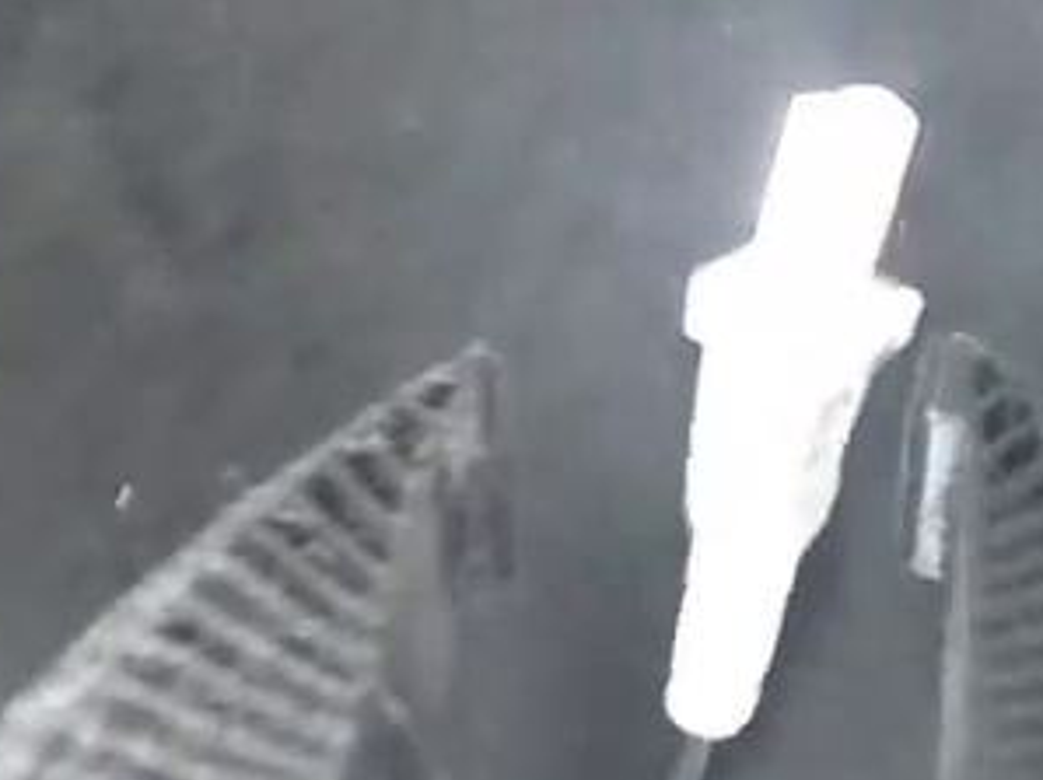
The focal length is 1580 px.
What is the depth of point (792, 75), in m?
0.137
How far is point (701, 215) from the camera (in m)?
0.139
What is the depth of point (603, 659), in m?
0.141
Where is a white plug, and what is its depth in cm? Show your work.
Pixel: (768, 466)
Opposite edges: (683, 587), (891, 94)
Size in the image = √((891 - 683)² + (587 - 94)²) = 535 px
Real size ≈ 4.6 cm
Depth = focal length × real size / size in the image = 1580 × 4.6 / 535 = 13.6 cm
